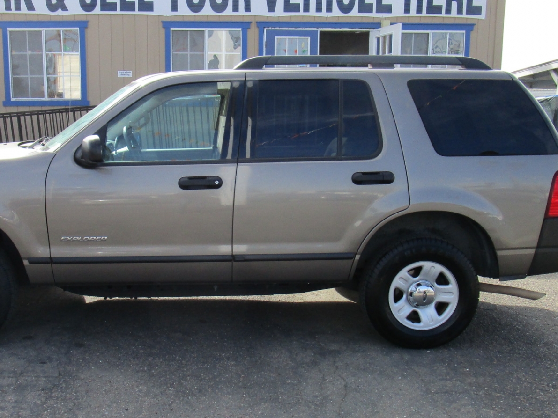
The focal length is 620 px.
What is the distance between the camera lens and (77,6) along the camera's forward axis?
479 inches

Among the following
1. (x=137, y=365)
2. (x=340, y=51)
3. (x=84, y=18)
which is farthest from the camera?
(x=340, y=51)

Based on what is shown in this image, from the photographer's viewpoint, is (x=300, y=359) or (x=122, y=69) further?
(x=122, y=69)

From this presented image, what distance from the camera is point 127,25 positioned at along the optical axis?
12.3m

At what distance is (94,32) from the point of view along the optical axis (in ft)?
40.3

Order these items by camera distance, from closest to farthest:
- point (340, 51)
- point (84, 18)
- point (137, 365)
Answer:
point (137, 365) → point (84, 18) → point (340, 51)

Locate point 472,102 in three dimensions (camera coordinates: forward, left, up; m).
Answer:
(4.45, -1.31, 0.73)

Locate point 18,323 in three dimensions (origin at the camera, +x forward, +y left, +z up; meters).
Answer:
(4.62, 2.01, -0.88)

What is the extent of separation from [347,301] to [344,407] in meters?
2.09

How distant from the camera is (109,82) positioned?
40.8 feet

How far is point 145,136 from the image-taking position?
4178 mm

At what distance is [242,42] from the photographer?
498 inches

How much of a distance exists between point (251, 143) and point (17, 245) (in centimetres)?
170

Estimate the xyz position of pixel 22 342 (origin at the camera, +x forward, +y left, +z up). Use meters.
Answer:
(4.23, 1.81, -0.95)

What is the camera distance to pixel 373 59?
4.55m

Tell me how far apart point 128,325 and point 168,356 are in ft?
2.32

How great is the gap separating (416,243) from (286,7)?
9.43 m

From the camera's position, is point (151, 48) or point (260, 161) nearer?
point (260, 161)

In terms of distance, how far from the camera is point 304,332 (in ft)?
15.4

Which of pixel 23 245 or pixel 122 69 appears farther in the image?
pixel 122 69

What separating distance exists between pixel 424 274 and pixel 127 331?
2.16 meters

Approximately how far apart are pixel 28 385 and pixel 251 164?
1.97 meters

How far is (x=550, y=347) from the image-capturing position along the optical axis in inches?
182
